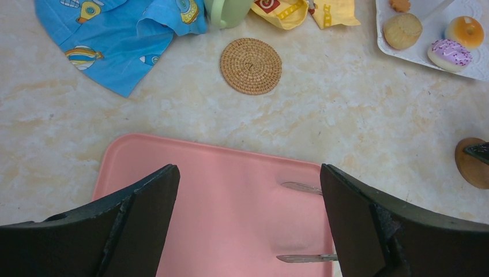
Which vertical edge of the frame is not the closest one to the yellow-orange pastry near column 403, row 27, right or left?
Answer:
left
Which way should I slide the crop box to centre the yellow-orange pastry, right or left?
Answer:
right
